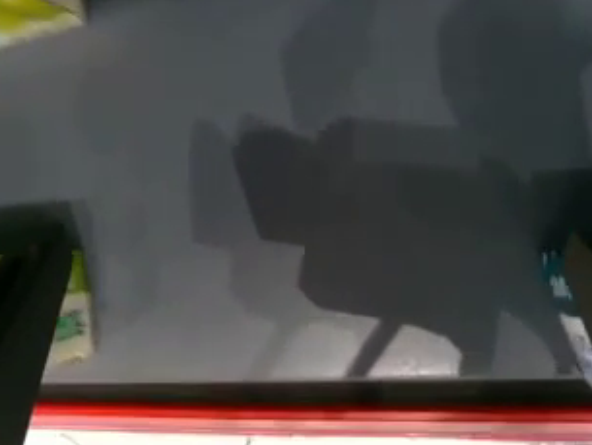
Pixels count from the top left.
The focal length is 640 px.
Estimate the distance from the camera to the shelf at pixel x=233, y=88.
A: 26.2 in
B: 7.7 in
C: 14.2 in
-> B
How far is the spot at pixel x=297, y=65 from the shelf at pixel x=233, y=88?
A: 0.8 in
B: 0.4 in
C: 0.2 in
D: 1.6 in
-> A
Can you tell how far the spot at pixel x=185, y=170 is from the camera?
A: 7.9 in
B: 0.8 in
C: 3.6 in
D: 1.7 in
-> A
